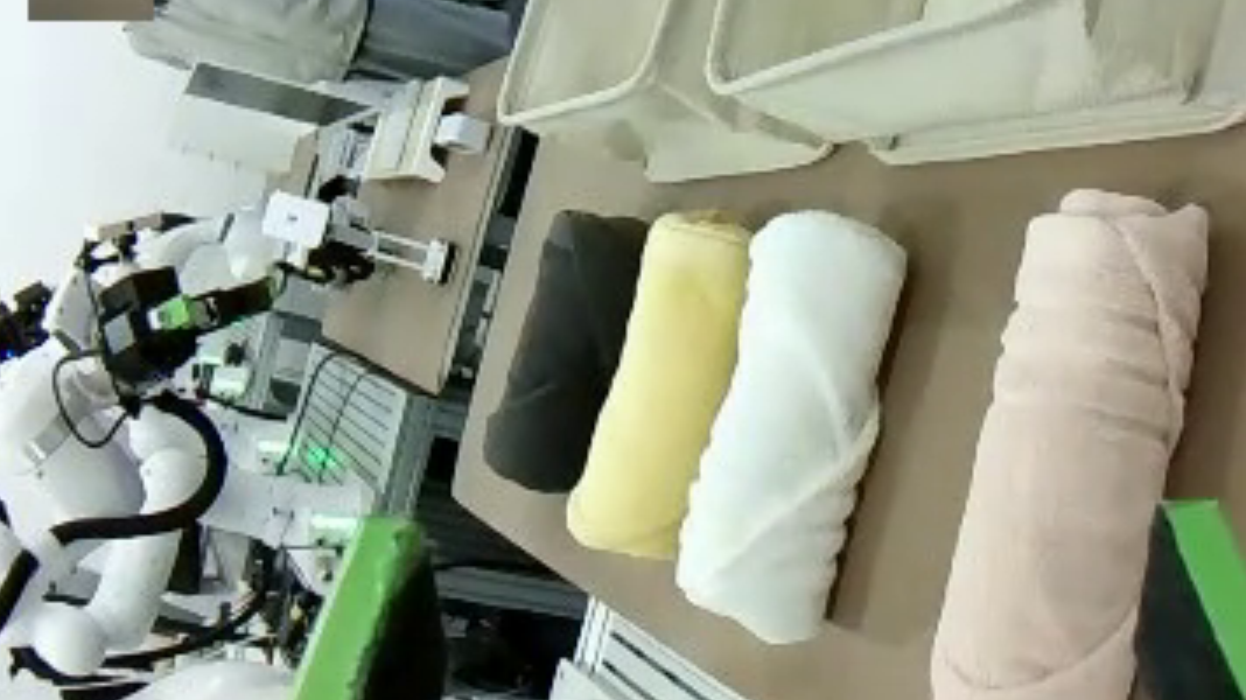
Operator: If you kept only the pixel columns with index above width / 2, would the pale pink towel located at (1097, 362) still be visible?
Robot: yes
Operator: Is less or more of the pale pink towel located at (1097, 362) found on the photo's left half than on its right half?
Robot: less
